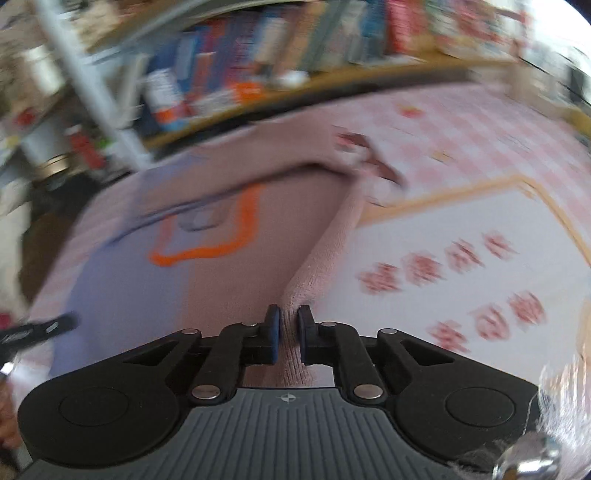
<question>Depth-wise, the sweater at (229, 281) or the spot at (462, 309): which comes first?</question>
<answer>The spot at (462, 309).</answer>
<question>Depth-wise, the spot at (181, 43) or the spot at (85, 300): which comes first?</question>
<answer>The spot at (85, 300).</answer>
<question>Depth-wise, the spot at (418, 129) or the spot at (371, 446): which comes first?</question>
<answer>The spot at (371, 446).</answer>
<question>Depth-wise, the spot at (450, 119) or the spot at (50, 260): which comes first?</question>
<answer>The spot at (450, 119).</answer>
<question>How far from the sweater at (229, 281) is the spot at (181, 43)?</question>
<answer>0.539 m.</answer>
